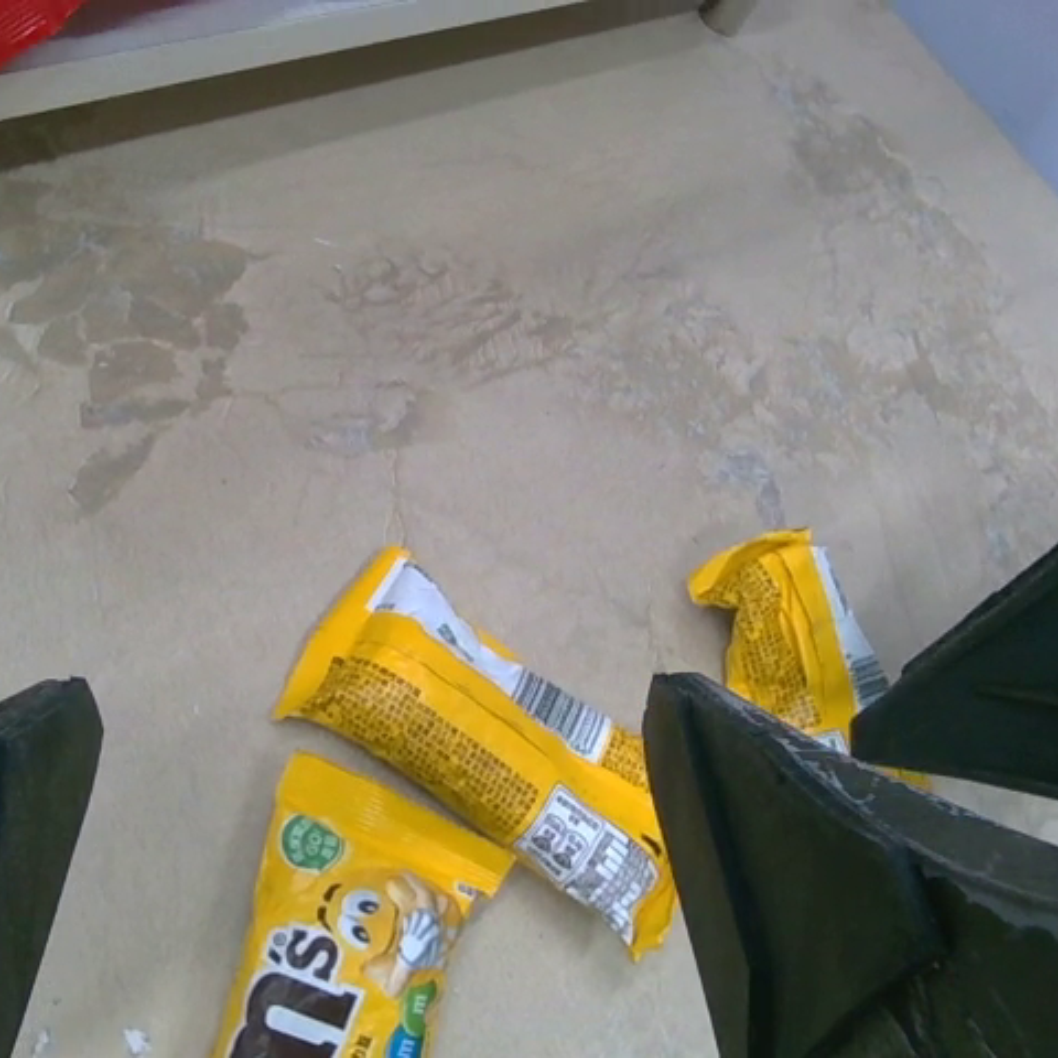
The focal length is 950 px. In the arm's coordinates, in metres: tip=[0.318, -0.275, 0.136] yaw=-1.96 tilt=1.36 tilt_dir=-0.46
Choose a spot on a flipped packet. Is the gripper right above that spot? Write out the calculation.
Flipped packet: pixel (378, 871)
Going straight down, the gripper lands at: (261, 840)
Offset right in the picture: about 0.030 m
Offset up in the picture: about -0.006 m
Picture right, in the arm's axes = (cos(yaw), sin(yaw)) = (cos(-1.96), sin(-1.96)) = (-0.379, -0.925)
Picture up, in the arm's axes = (-sin(yaw), cos(yaw)) = (0.925, -0.379)
Move = offset right * picture right + offset up * picture up = 0.030 * (-0.379, -0.925) + (-0.006) * (0.925, -0.379) = (-0.017, -0.025) m
Target = tip + move = (0.318, -0.275) + (-0.017, -0.025) = (0.301, -0.300) m
Length of the move = sqrt((-0.017)^2 + (-0.025)^2) = 0.030 m
Lined up (within 0.02 m)? 0.030 >= 0.02, so no
